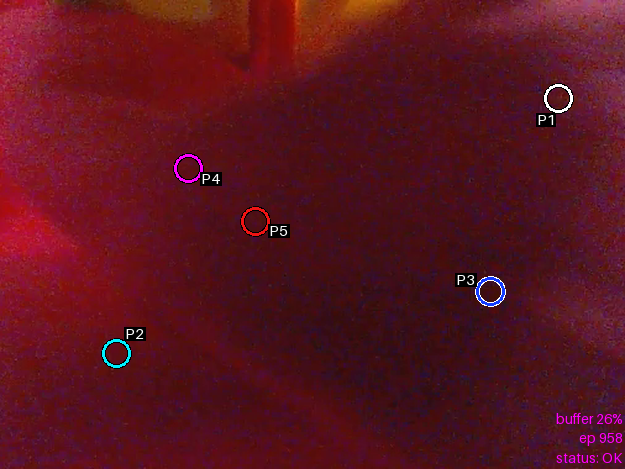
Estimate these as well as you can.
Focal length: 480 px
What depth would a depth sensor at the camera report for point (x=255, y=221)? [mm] about 74 millimetres
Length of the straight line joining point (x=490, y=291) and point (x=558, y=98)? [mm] about 30 millimetres
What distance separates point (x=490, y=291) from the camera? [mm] about 70 millimetres
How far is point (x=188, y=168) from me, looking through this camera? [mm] about 76 millimetres
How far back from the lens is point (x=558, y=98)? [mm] about 72 millimetres
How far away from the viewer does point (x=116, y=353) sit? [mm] about 72 millimetres
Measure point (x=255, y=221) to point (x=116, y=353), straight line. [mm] about 29 millimetres
